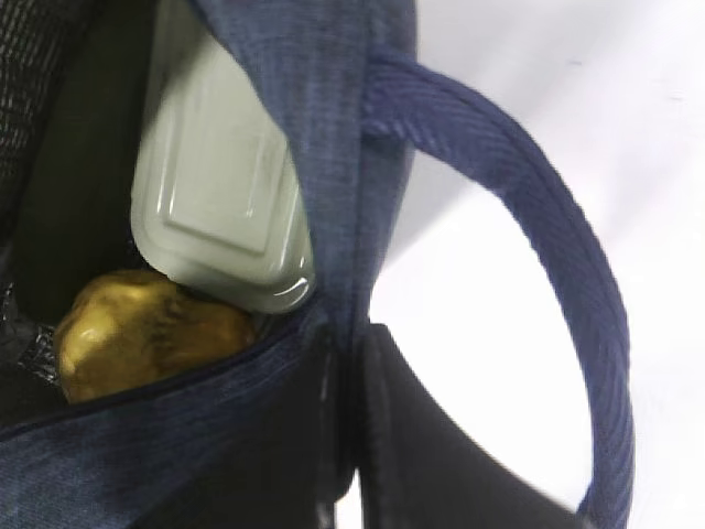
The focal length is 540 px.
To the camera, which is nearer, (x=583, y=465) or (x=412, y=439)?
(x=412, y=439)

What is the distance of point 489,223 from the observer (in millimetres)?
283

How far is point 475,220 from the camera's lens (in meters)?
0.28

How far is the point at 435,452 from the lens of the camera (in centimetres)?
7.2

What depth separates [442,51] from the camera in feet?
0.91

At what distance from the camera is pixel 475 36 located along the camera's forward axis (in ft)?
0.90

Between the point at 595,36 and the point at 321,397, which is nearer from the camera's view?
the point at 321,397

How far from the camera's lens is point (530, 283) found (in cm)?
28.4

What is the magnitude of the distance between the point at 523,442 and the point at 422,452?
0.817 feet

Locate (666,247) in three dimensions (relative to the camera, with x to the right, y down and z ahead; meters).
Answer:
(0.158, 0.002, 0.276)

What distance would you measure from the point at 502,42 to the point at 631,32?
0.201 ft

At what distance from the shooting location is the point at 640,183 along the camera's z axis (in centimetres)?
27.4

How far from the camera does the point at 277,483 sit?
0.07 m

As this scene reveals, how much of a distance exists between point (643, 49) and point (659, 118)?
1.36 inches

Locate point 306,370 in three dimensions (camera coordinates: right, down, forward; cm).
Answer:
(-0.9, 2.2, 9.5)

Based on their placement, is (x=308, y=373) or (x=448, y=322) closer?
(x=308, y=373)

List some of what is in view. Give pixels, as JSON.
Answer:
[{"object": "yellow pear", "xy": [144, 332]}, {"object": "loop handle", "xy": [551, 254]}]
